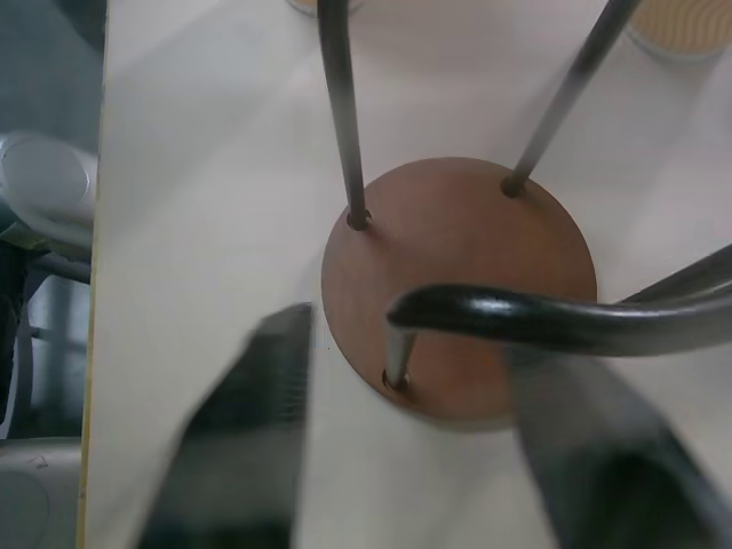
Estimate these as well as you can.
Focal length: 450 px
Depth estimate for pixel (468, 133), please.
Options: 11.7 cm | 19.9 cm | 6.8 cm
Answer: 19.9 cm
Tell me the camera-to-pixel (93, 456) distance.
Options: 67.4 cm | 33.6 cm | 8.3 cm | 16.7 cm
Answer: 16.7 cm
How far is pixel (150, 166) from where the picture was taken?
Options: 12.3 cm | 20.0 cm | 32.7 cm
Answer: 20.0 cm
